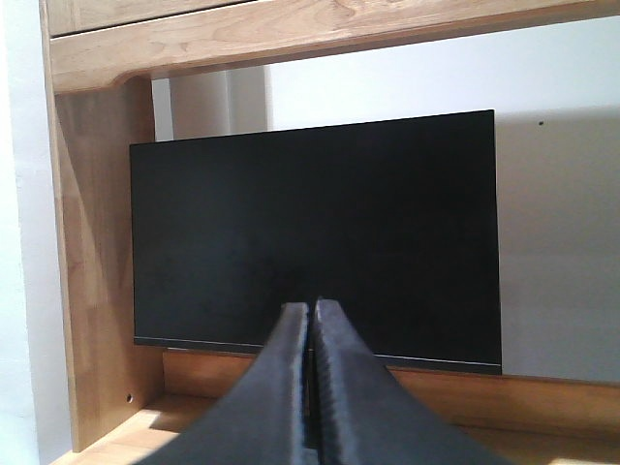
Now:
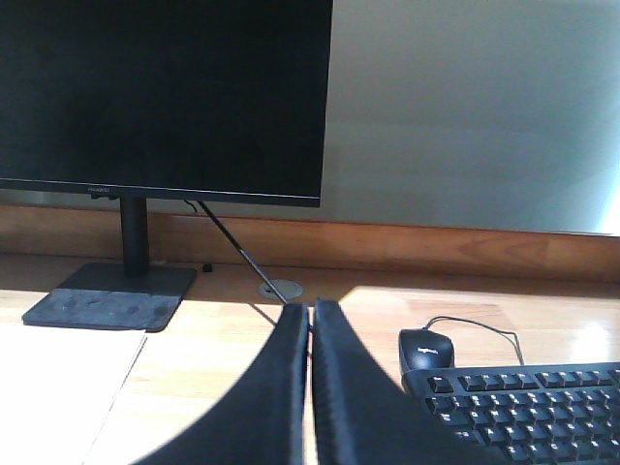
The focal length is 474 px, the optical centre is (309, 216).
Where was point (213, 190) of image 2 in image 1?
[391, 355]
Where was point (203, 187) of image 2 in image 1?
[382, 352]
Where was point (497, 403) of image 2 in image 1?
out of view
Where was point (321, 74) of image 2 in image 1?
[491, 241]
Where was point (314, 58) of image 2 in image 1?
[483, 227]
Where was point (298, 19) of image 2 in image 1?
[464, 194]
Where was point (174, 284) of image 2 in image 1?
hidden
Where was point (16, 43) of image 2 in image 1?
[232, 234]
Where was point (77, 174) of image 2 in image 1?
hidden
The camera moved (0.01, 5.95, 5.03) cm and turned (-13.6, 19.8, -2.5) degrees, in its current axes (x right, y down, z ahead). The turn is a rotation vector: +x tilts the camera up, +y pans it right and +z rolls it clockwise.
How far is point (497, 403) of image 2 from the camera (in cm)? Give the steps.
Same point in image 1: out of view, so can't triangulate
Depth ≈ 44.6 cm
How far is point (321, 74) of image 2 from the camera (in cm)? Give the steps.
Same point in image 1: (491, 241)
Lens distortion: small
With the camera's turn undone = (491, 241) rotated by (13.6, -19.8, 2.5) degrees = (321, 133)
Shift in y = 133 - 74 = 59 px
Pixels from centre = 133 - 216 = -83 px
Depth = (focal length × move down - pixels from centre × move ahead) / shift = (474 × 5.95 - (-83) × 5.03) / 59 = (2820.3 - (-417.49)) / 59 = 3237.79 / 59 = 54.9 cm
